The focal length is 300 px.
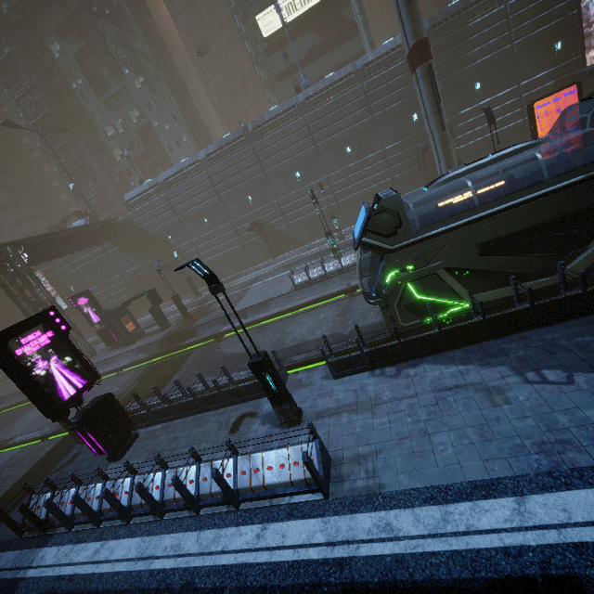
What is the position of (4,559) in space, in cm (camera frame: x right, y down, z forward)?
(-901, 807, 914)

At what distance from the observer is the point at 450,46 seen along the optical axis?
1008 inches

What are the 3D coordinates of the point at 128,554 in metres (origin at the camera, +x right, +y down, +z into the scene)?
(-4.19, 6.41, 7.39)

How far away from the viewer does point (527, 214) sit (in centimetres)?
844

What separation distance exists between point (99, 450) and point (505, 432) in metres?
12.9

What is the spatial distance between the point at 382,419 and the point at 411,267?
4747 millimetres

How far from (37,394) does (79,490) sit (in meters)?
3.34

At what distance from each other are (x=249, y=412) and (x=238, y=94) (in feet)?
231

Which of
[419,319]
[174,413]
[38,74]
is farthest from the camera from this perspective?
[38,74]

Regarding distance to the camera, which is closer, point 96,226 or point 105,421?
point 105,421

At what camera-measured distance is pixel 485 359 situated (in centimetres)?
807

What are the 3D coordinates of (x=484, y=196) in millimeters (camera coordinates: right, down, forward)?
(6724, -3603, 10625)

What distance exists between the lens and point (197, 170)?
33.7 meters

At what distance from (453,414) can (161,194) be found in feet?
123

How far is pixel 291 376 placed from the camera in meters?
11.4

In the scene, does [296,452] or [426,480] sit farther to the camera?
[296,452]

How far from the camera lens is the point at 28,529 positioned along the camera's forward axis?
968 centimetres

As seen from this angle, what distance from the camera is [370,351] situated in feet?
31.0

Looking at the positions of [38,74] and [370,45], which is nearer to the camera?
[370,45]

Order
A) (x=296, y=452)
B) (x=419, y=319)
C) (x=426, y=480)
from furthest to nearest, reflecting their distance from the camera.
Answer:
1. (x=419, y=319)
2. (x=296, y=452)
3. (x=426, y=480)

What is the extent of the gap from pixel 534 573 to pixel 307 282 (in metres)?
17.5

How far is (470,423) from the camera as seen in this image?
6.64 metres

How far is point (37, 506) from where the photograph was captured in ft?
32.5
